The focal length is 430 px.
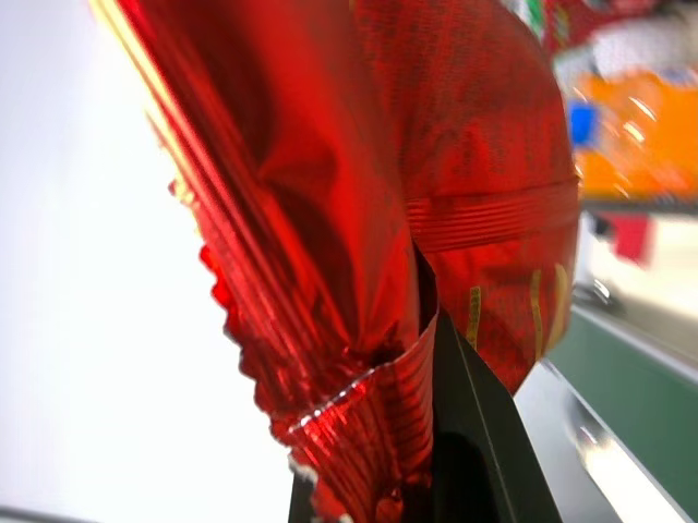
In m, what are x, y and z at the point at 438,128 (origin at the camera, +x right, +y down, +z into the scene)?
(0.019, -0.030, 0.094)

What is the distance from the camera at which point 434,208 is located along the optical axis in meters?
0.099

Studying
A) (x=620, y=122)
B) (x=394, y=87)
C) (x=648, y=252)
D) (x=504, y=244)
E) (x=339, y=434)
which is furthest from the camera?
(x=648, y=252)

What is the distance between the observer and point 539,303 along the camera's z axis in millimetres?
119

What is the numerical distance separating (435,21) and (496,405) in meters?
0.077

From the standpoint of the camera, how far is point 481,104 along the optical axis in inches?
3.88

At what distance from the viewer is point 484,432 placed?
0.207 ft

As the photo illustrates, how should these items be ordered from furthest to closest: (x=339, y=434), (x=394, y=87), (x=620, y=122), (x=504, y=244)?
(x=620, y=122)
(x=504, y=244)
(x=394, y=87)
(x=339, y=434)

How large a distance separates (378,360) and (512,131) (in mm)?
73

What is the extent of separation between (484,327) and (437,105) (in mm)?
55

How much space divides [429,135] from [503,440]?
62mm

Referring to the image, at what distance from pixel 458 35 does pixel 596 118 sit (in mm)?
223

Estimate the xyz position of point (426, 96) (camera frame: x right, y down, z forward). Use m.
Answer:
(0.016, -0.036, 0.092)

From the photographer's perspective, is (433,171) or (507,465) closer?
(507,465)

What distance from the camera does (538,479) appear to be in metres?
0.061

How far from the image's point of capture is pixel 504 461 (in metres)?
0.061

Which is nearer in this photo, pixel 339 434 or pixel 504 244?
pixel 339 434

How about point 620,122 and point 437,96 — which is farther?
point 620,122

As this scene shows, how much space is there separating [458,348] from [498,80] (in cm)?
6.6

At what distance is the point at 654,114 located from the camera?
0.848 feet

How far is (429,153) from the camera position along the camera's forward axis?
95mm

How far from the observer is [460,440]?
0.202 ft

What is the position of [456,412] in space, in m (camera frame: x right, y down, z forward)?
(0.016, 0.022, 0.065)
